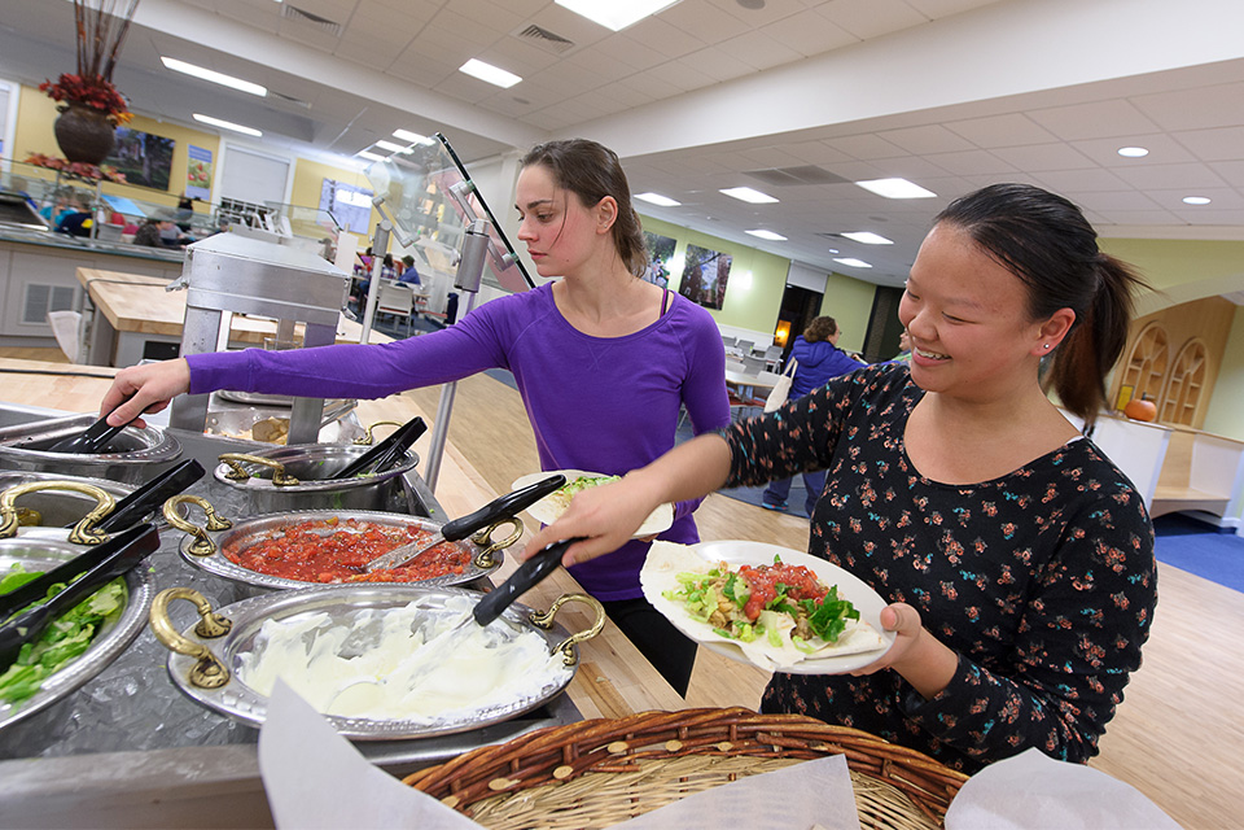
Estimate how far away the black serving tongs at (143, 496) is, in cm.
92.2
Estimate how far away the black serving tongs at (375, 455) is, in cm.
137.0
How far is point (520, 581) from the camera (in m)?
0.792
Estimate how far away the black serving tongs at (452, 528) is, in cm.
97.5
